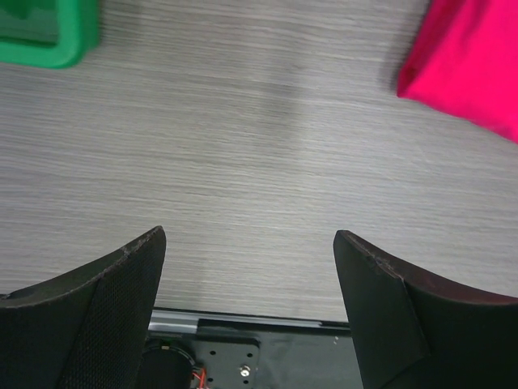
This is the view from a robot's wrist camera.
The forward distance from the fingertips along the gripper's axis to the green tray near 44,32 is 16.8 cm.
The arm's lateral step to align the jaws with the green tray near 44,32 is 15.9 cm to the left.
